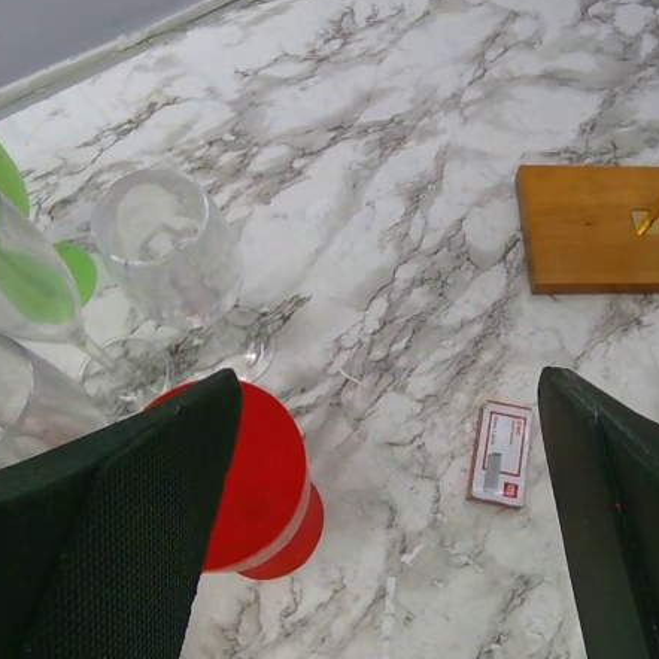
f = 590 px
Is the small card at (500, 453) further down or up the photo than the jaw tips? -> Down.
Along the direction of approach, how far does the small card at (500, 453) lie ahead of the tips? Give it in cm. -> 10.3
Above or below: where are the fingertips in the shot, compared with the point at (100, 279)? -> Below.
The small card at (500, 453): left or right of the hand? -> right
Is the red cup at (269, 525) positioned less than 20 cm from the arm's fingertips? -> Yep.
